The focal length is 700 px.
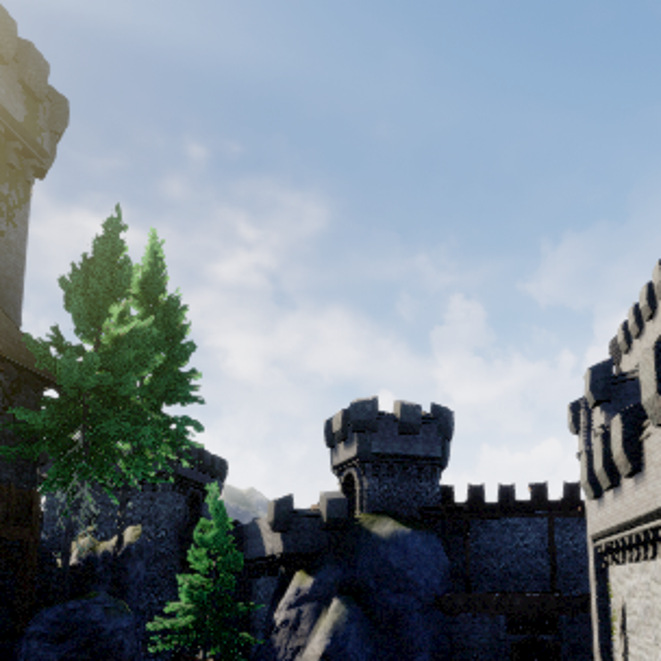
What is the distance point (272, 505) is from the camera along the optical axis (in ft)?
131

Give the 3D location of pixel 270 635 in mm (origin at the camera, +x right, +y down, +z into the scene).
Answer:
(-3228, 16313, 34858)

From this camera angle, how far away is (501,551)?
41.0 meters

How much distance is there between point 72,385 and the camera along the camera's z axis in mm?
22874

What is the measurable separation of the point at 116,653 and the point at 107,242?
1395 cm

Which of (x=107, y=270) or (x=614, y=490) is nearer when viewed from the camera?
(x=614, y=490)

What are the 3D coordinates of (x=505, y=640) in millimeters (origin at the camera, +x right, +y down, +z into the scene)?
(8949, 15807, 32763)

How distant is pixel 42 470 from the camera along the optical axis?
5272 cm

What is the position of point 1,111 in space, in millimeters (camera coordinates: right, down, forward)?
(-12908, -8163, 30577)

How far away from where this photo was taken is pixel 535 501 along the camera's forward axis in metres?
42.7

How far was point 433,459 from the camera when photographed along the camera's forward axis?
41976 millimetres

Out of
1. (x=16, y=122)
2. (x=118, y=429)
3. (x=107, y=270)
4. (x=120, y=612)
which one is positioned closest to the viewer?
(x=120, y=612)

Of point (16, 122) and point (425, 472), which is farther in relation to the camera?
point (425, 472)

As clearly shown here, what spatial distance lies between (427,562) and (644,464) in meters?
19.2

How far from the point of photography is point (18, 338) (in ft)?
85.3

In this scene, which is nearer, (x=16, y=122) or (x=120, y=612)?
(x=120, y=612)

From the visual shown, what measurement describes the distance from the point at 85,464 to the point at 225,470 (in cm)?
4097

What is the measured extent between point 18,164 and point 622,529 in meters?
28.3

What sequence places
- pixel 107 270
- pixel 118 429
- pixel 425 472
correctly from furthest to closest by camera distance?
1. pixel 425 472
2. pixel 107 270
3. pixel 118 429

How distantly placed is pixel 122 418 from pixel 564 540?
29744mm

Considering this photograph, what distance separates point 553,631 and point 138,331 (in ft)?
81.6

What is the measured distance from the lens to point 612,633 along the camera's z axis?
24973mm

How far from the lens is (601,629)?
83.2ft
